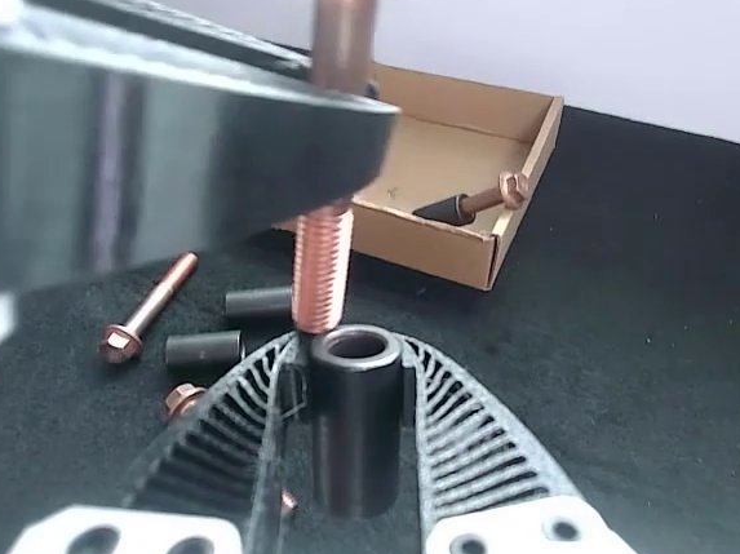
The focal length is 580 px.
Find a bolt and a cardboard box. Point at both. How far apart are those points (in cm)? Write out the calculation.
Bolt: pixel (120, 344), depth: about 26.6 cm
Cardboard box: pixel (461, 133), depth: about 41.9 cm
Difference across the image: about 21.7 cm
Depth difference = 41.9 - 26.6 = 15.3 cm
Distance = sqrt(difference across the image^2 + depth difference^2) = sqrt(21.7^2 + 15.3^2) = 26.6 cm
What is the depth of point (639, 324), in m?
0.293
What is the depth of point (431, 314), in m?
0.298
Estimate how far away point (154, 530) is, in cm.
7.2
